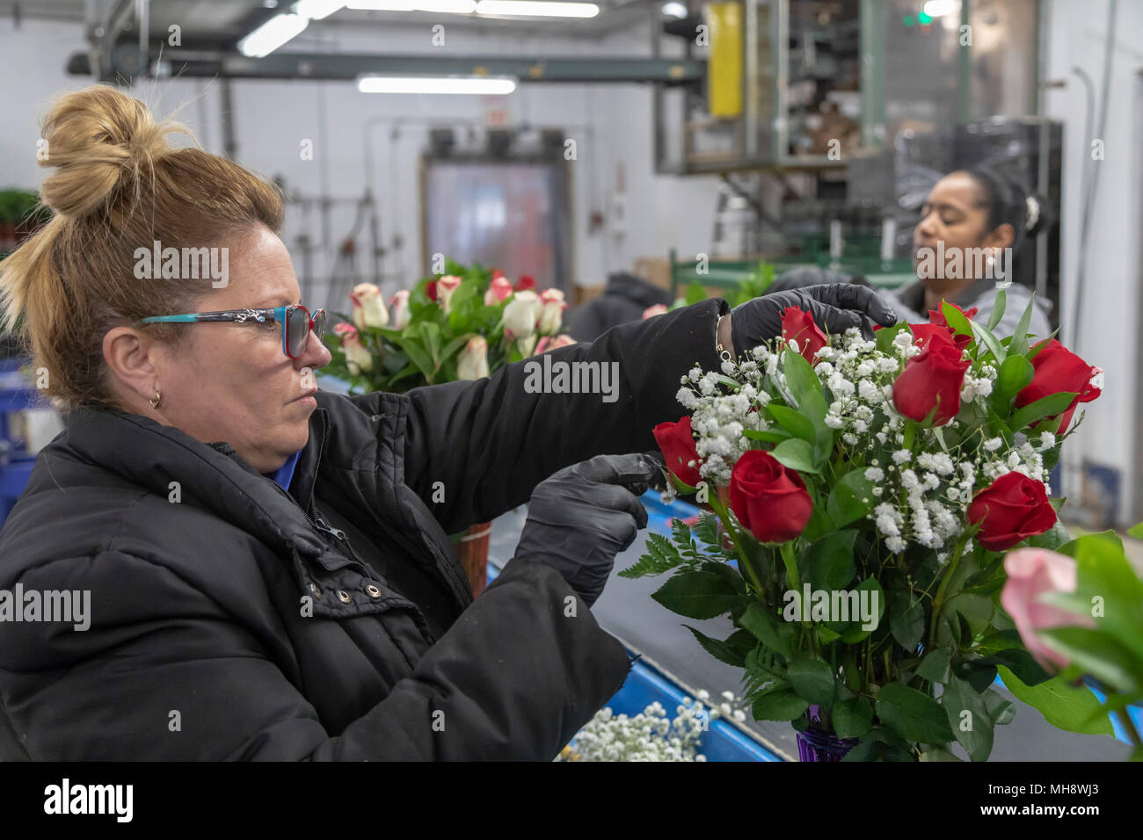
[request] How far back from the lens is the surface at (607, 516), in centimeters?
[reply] Roughly 108.3 cm from the viewpoint.
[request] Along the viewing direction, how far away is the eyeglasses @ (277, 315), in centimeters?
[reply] It's roughly 117.4 cm from the lens.
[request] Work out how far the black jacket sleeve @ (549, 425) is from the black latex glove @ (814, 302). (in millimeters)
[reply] It comes to 260 mm.
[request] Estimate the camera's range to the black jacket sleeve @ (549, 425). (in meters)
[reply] Roughly 1.318 m from the viewpoint.
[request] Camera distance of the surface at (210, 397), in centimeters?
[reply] Roughly 117.7 cm.
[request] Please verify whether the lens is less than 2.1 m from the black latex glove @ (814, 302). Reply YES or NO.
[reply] YES.
